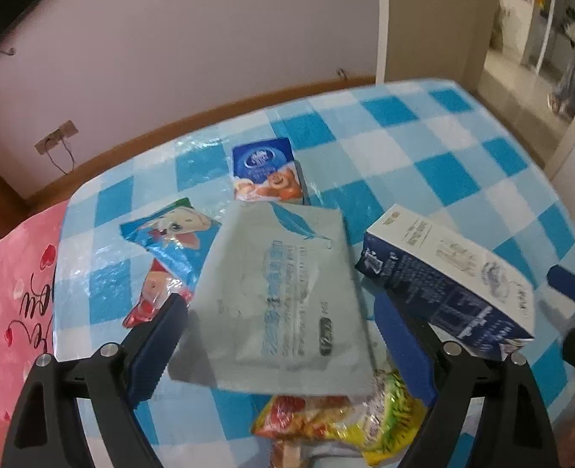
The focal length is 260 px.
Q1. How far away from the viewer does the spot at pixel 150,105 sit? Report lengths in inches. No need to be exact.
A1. 42 inches

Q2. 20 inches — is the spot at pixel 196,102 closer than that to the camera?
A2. nope

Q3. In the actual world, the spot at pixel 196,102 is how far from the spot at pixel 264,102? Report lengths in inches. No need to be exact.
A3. 14 inches

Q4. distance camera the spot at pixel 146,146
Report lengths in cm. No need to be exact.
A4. 123 centimeters

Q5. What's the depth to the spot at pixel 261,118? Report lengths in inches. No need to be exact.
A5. 11 inches

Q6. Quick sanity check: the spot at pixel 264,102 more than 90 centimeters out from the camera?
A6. yep

